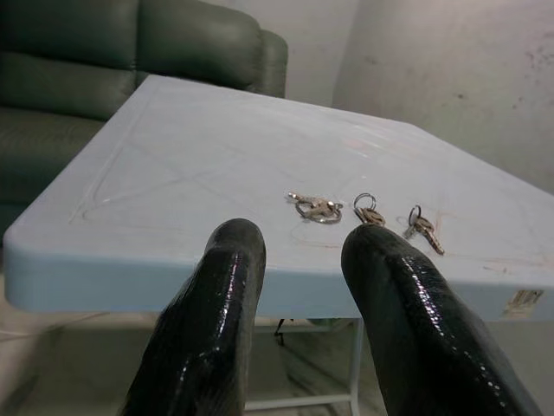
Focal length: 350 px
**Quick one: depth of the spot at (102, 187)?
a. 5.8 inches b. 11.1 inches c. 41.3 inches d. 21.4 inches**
b.

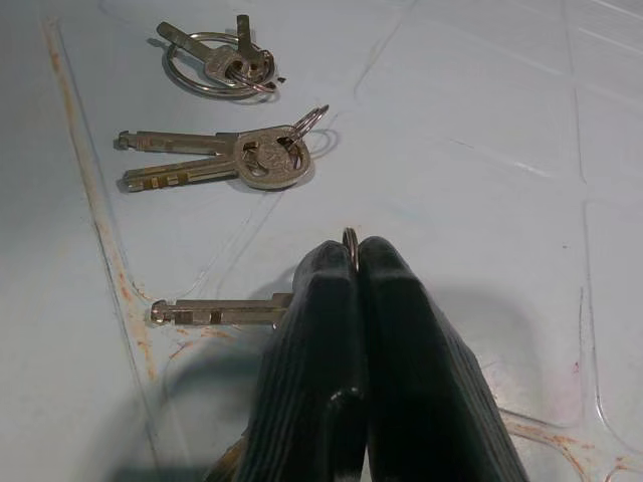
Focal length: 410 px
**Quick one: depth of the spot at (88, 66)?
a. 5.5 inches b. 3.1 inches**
a.

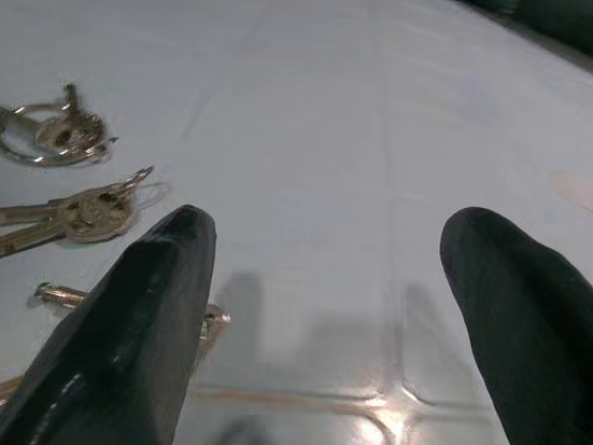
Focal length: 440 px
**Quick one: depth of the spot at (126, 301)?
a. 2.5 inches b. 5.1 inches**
a.

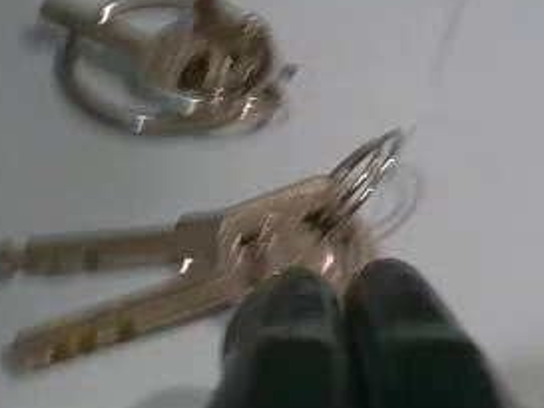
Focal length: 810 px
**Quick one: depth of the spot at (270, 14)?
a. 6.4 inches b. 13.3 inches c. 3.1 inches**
a.

